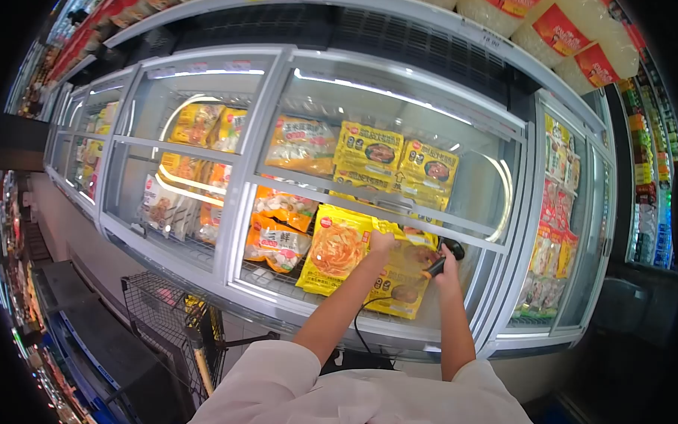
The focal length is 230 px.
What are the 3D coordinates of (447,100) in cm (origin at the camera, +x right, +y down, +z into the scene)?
(28.6, -29.4, 50.2)

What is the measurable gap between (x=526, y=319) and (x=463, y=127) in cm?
74.7

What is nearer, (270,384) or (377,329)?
(270,384)

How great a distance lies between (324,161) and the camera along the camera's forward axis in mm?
885

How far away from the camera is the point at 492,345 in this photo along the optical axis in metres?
0.472

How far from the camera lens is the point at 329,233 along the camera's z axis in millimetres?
751

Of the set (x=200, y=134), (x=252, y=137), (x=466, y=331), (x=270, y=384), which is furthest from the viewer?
(x=200, y=134)

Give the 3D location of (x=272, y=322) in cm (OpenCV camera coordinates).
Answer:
(-20.3, 33.5, 61.7)

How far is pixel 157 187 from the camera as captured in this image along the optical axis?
2.474 ft

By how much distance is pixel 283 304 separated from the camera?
0.520m

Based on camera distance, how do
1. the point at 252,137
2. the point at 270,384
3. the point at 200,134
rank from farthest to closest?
the point at 200,134 > the point at 252,137 > the point at 270,384

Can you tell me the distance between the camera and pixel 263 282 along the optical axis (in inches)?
30.46

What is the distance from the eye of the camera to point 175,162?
0.832m

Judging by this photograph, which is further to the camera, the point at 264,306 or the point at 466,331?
the point at 264,306

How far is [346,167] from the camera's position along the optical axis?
790 millimetres

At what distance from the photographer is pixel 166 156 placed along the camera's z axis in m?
0.827

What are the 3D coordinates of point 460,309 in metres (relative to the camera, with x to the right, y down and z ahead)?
(0.278, 0.223, 0.438)

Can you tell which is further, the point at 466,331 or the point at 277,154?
the point at 277,154

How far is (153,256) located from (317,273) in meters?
0.521

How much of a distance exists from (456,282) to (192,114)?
1208mm

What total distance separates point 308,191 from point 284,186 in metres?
0.056

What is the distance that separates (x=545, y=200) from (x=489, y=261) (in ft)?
2.362

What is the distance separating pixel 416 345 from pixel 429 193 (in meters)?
0.533
